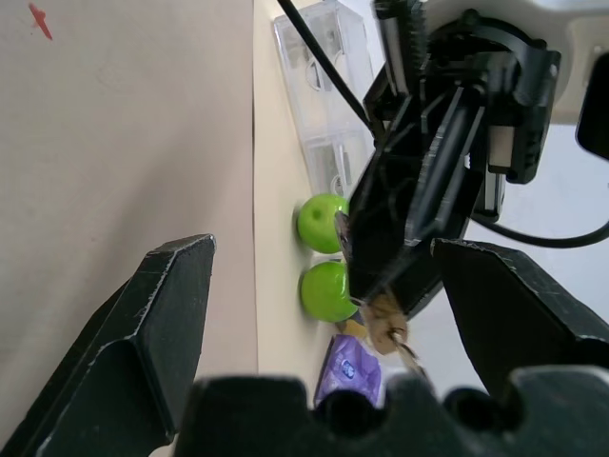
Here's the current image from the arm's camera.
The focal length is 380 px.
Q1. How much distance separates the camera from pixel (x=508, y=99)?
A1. Pixel (x=508, y=99) sits about 11.4 centimetres away.

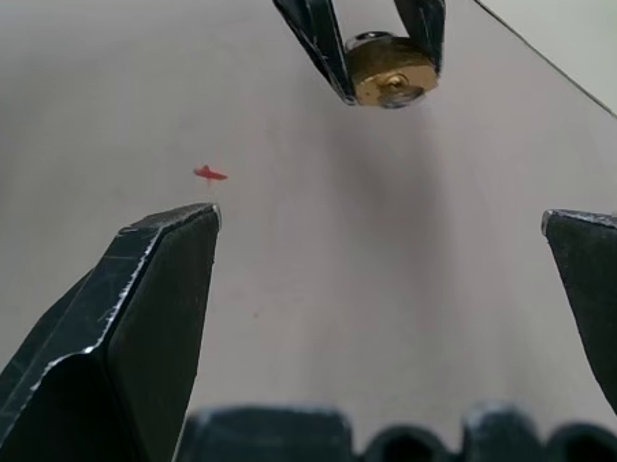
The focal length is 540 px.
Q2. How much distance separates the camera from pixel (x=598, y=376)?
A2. Pixel (x=598, y=376) sits about 8.6 centimetres away.

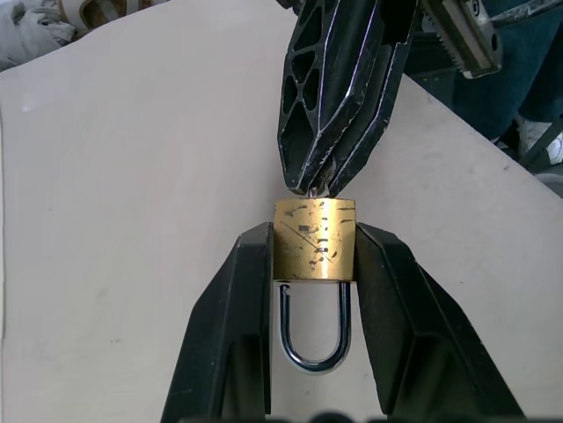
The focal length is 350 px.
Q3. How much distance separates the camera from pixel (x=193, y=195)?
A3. Pixel (x=193, y=195) sits about 27.3 centimetres away.

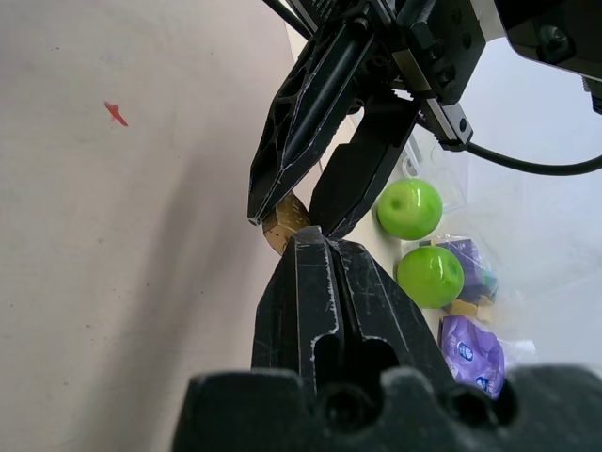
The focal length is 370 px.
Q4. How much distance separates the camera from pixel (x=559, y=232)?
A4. Pixel (x=559, y=232) sits about 51.7 centimetres away.

